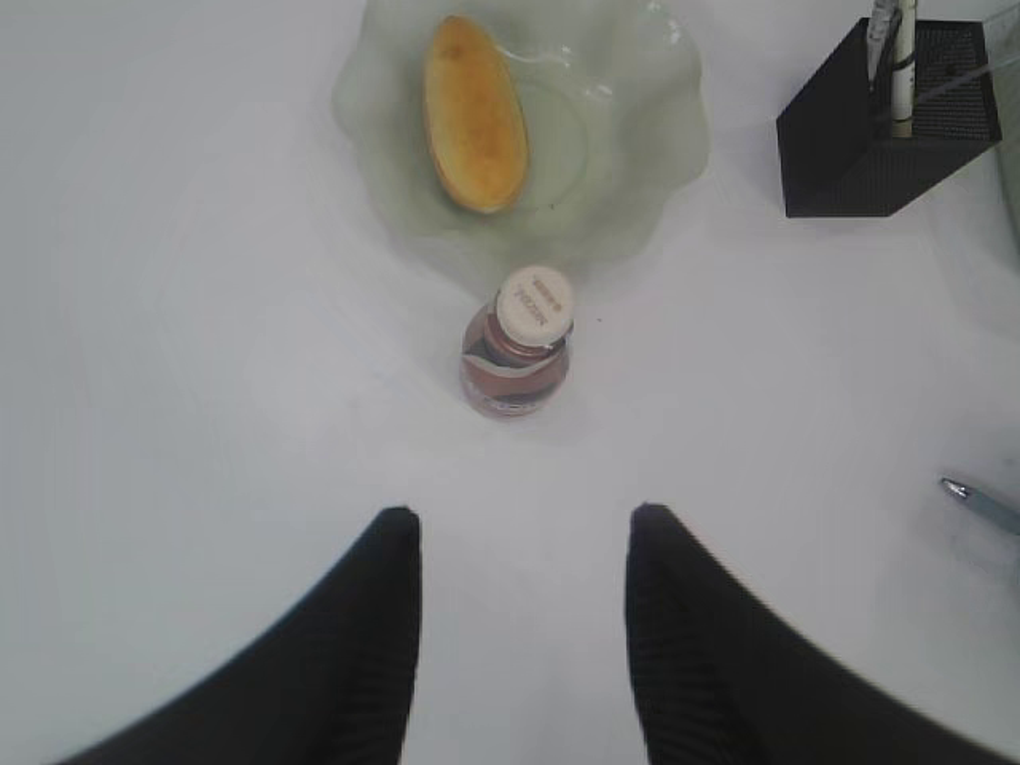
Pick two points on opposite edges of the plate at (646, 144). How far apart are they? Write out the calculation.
True size: about 20.6 cm
Edge pixels: (353, 149), (708, 149)
Size in the image = 708 - 353 = 355 px
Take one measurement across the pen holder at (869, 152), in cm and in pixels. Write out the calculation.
True size: about 12.8 cm
Edge pixels: (778, 117), (996, 117)
Size in the image = 996 - 778 = 218 px
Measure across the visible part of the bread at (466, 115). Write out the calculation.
True size: about 5.5 cm
Edge pixels: (425, 125), (518, 104)
Size in the image = sqrt((518 - 425)^2 + (125 - 104)^2) = 95 px
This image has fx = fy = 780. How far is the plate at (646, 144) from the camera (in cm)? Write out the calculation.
Distance from the camera = focal length * true size / size in the image = 780 * 20.6 / 355 = 45.3 cm
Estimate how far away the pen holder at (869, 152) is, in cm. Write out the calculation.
Distance from the camera = focal length * true size / size in the image = 780 * 12.8 / 218 = 45.8 cm
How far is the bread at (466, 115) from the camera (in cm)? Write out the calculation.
Distance from the camera = focal length * true size / size in the image = 780 * 5.5 / 95 = 45.2 cm
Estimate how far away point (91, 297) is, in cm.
46.5
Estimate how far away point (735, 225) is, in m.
0.510
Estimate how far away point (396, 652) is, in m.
0.099
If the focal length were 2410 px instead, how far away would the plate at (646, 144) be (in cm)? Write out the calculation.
Distance from the camera = focal length * true size / size in the image = 2410 * 20.6 / 355 = 139.8 cm
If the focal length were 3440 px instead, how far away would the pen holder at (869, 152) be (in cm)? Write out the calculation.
Distance from the camera = focal length * true size / size in the image = 3440 * 12.8 / 218 = 202.0 cm
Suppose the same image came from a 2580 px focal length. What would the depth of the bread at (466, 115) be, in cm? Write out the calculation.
Distance from the camera = focal length * true size / size in the image = 2580 * 5.5 / 95 = 149.4 cm
